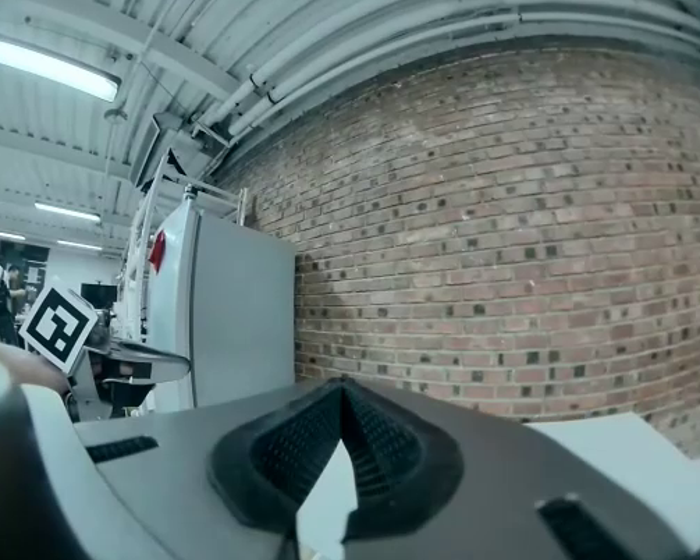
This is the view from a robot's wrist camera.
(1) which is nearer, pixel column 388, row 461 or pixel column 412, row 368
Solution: pixel column 388, row 461
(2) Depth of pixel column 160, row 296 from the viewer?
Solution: 61 centimetres
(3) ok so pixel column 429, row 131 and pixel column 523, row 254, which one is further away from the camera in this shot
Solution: pixel column 429, row 131
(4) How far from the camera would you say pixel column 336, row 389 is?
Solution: 10 centimetres
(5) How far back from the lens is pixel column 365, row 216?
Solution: 92 centimetres
